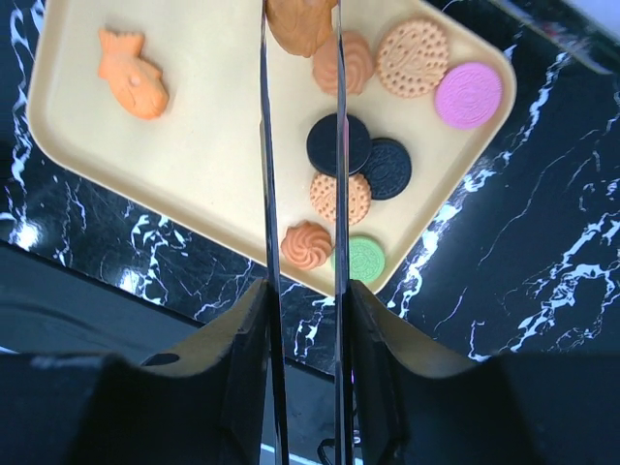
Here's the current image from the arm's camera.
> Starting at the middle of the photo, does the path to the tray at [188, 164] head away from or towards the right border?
away from
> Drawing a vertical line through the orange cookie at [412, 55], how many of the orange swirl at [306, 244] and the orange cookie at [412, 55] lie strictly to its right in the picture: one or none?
none
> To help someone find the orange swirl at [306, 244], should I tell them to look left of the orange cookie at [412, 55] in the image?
yes
